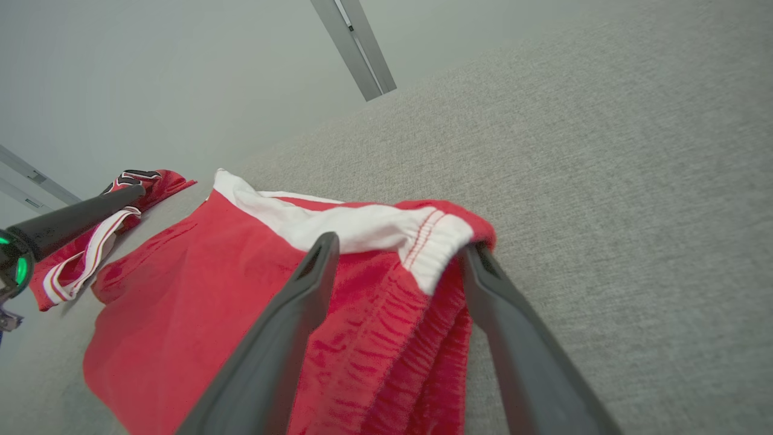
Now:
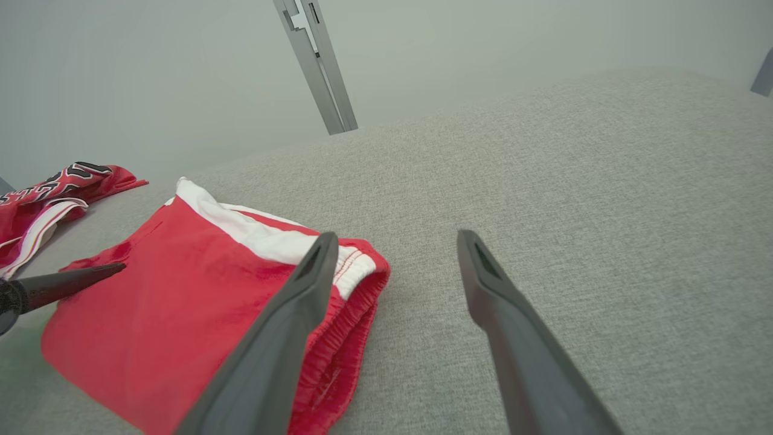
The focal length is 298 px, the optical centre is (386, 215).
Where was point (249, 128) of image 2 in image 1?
[286, 112]
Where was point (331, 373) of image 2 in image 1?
[421, 414]
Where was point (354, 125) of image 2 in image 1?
[394, 90]
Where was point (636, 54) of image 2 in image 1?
out of view
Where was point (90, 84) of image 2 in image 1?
[132, 93]
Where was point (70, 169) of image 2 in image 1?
[120, 178]
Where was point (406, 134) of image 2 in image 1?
[465, 76]
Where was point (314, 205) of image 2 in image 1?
[363, 179]
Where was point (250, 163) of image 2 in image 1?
[288, 144]
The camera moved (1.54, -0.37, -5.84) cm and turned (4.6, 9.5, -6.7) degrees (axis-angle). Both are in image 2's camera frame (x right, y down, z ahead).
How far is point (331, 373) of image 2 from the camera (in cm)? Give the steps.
Same point in image 1: (421, 414)
Lens distortion: small
With the camera's turn undone = (421, 414) rotated by (-4.6, -9.5, 6.7) degrees = (346, 451)
Disparity in y = 451 − 373 = 78 px
Pixels from centre = 451 − 215 = 236 px
Depth = (focal length × move down − pixels from centre × move ahead) / disparity = (298 × (-0.37) − 236 × (-5.84)) / 78 = (-110.26 − (-1378.24)) / 78 = 1267.98 / 78 = 16.3 cm
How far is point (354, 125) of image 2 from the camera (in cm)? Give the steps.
Same point in image 1: (394, 90)
Lens distortion: small
With the camera's turn undone = (394, 90) rotated by (-4.6, -9.5, 6.7) degrees = (358, 116)
Disparity in y = 116 − 125 = -9 px, too small to triangulate
Depth by eye ≈ 70.9 cm
